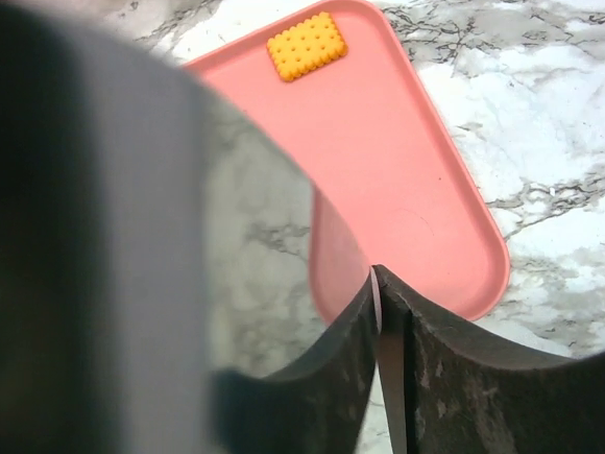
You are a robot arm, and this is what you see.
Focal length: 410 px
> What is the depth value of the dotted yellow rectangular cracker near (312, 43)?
That's 26.8 centimeters.
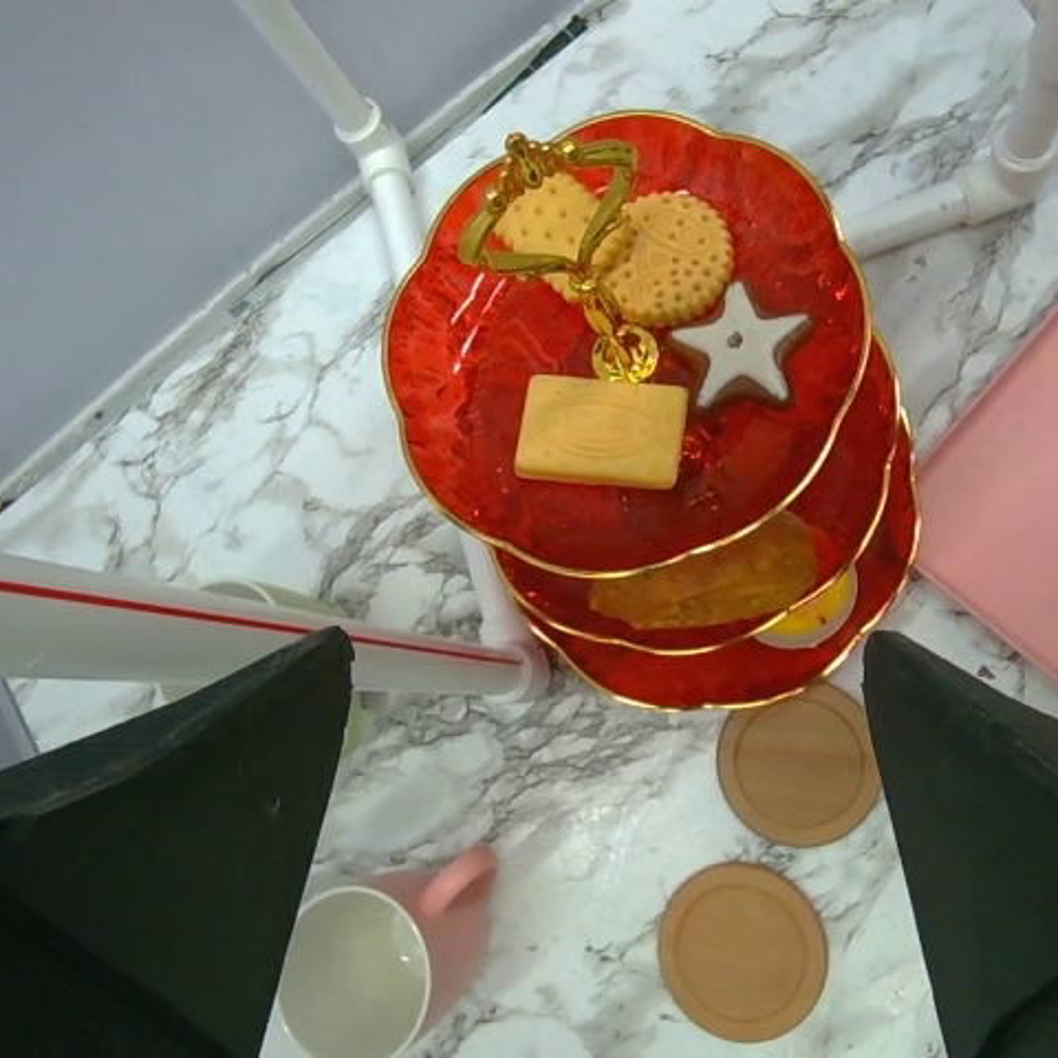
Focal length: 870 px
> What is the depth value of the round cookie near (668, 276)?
That's 29.2 centimeters.
